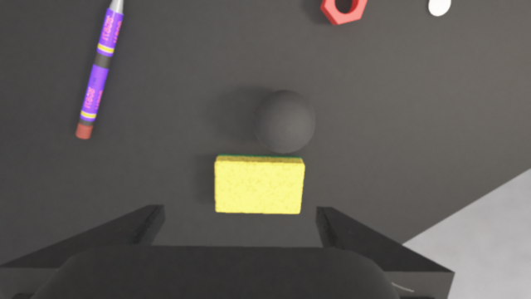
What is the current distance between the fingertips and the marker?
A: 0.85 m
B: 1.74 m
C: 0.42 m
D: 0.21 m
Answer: D
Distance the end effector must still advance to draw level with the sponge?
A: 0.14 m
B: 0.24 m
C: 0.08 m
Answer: A
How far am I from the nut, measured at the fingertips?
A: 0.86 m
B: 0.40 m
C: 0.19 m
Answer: C
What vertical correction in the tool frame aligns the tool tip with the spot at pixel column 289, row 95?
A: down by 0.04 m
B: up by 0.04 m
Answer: B
